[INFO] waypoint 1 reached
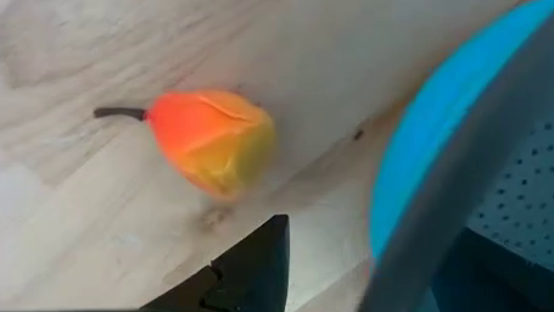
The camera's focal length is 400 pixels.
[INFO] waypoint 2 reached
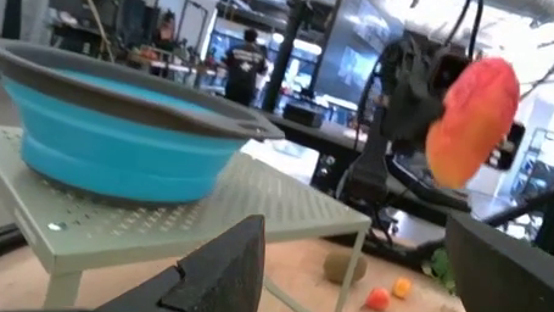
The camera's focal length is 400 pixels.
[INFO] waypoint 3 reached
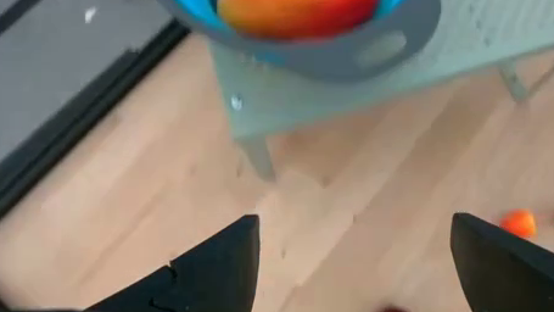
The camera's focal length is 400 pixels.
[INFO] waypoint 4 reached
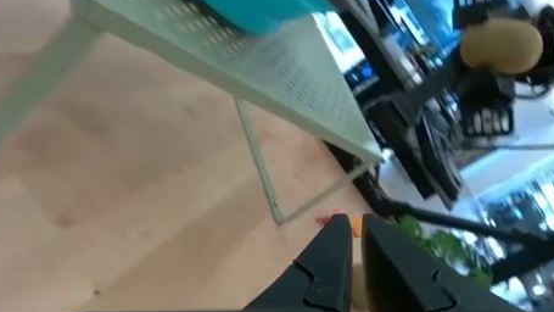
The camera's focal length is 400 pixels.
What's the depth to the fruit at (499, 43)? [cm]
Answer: 37.4cm
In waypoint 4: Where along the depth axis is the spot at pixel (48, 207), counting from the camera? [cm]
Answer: 27.6cm
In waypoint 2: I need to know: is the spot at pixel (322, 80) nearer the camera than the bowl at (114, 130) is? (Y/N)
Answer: N
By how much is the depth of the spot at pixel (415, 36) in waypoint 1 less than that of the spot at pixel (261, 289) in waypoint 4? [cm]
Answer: 26.6cm
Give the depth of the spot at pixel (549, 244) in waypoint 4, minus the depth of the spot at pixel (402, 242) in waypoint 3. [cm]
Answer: 23.6cm
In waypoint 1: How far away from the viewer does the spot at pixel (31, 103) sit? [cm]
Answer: 12.1cm
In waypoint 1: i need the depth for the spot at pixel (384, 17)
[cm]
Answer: 12.2cm
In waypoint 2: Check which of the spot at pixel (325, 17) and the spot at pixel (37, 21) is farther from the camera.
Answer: The spot at pixel (37, 21)
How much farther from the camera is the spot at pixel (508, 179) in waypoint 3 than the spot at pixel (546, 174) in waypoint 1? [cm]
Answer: 28.1cm
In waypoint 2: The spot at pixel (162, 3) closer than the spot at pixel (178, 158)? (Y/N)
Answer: N
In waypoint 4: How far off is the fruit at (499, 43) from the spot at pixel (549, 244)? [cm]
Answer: 47.1cm
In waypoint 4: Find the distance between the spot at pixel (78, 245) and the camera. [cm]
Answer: 27.7cm
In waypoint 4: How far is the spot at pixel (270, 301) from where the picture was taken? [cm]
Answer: 6.1cm
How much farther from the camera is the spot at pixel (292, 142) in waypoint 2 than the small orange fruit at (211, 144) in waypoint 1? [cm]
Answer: 123.7cm
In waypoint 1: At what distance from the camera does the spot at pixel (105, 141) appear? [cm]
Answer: 12.8cm
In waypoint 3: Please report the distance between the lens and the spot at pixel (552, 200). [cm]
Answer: 41.3cm
